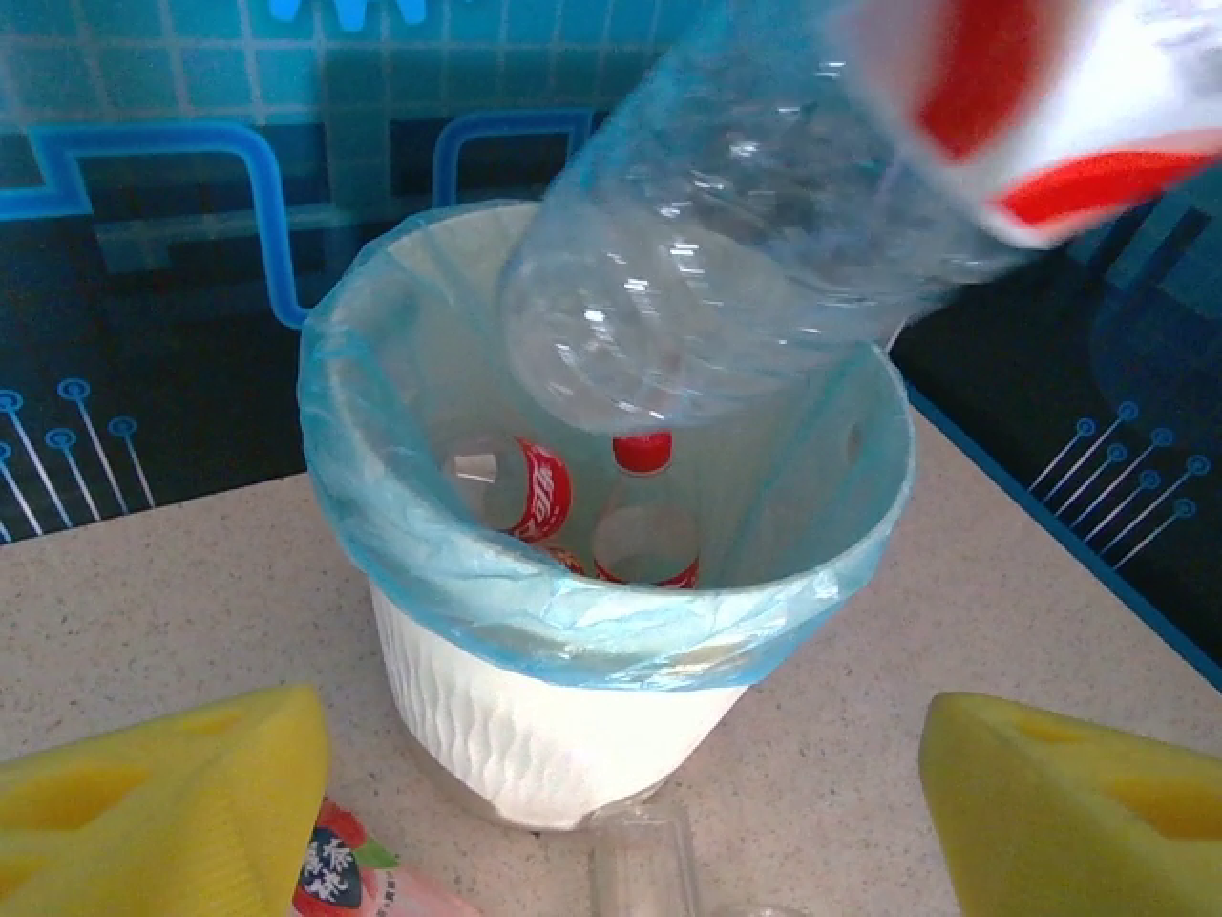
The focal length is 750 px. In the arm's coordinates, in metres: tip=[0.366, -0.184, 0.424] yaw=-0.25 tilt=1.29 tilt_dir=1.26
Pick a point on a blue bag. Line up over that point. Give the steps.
Blue bag: at (380, 480)
Where the gripper would land: below the image
Gap right in the image: about -0.062 m
Gap up in the image: about 0.136 m
Image right, in the arm's axes = (cos(yaw), sin(yaw)) = (cos(-0.25), sin(-0.25)) = (0.969, -0.247)
Image up, in the arm's axes = (-sin(yaw), cos(yaw)) = (0.247, 0.969)
Move = gap right * image right + gap up * image up = -0.062 * (0.969, -0.247) + 0.136 * (0.247, 0.969) = (-0.026, 0.147) m
Goal = tip + move = (0.366, -0.184) + (-0.026, 0.147) = (0.340, -0.037) m
Length of the move = sqrt((-0.026)^2 + 0.147^2) = 0.149 m
Lined up already (within 0.02 m)? 0.149 >= 0.02, so no
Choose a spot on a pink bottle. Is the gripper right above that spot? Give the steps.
Pink bottle: at (344, 868)
Where the gripper would land: below the image
Gap right in the image: about -0.071 m
Gap up in the image: about 0.084 m
Image right, in the arm's axes = (cos(yaw), sin(yaw)) = (cos(-0.25), sin(-0.25)) = (0.969, -0.247)
Image up, in the arm's axes = (-sin(yaw), cos(yaw)) = (0.247, 0.969)
Move = gap right * image right + gap up * image up = -0.071 * (0.969, -0.247) + 0.084 * (0.247, 0.969) = (-0.048, 0.099) m
Goal = tip + move = (0.366, -0.184) + (-0.048, 0.099) = (0.318, -0.085) m
Length of the move = sqrt((-0.048)^2 + 0.099^2) = 0.110 m
Lined up (within 0.02 m)? 0.110 >= 0.02, so no
